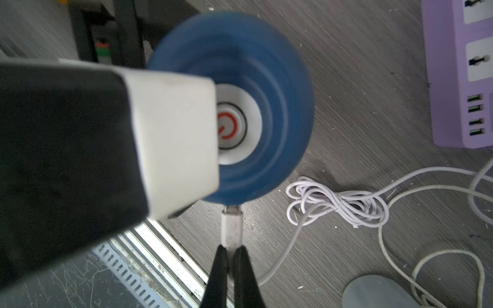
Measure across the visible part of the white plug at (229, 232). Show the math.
Real size ≈ 1.1 cm
Endpoints: (220, 232), (242, 233)
Size in the image = √((242 − 220)² + (233 − 232)²) = 22 px
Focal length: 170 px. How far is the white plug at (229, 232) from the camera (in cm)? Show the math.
Distance = focal length × real size ÷ size in the image = 170 × 1.1 ÷ 22 = 8.5 cm
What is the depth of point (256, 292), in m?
0.063
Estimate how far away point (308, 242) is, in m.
0.238
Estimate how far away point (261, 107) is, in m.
0.070
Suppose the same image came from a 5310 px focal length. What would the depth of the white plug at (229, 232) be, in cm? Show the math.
Distance = focal length × real size ÷ size in the image = 5310 × 1.1 ÷ 22 = 265.5 cm
